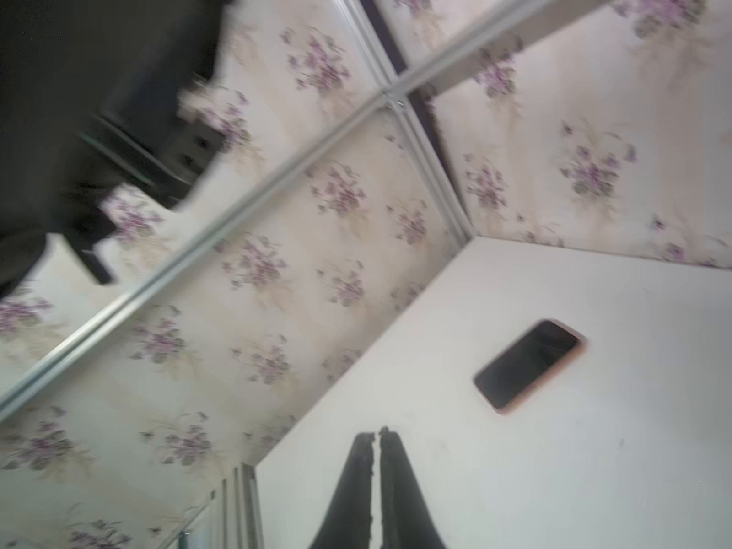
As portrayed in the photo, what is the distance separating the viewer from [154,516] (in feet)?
2.066

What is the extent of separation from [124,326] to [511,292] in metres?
0.714

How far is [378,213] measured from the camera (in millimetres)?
737

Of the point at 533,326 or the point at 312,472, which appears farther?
the point at 312,472

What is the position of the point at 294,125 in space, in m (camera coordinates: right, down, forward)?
(-0.143, -0.281, 0.622)

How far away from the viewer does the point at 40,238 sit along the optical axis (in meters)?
0.216

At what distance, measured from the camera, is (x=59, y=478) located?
1.814 ft

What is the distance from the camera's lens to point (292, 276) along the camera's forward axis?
0.678m

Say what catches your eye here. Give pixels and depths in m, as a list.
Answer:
- pink-rimmed phone (527, 364): 0.443 m

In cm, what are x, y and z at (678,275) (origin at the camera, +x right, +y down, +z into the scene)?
(43.1, 0.1, 41.9)

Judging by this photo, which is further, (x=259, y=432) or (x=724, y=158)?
(x=259, y=432)

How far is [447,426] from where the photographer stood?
0.457 meters

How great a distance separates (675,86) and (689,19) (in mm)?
63

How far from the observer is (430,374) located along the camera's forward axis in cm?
55.1

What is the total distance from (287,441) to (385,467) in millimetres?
649

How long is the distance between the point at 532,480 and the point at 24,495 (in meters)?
0.806

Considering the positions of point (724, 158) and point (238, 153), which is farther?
point (238, 153)

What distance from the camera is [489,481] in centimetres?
37.4
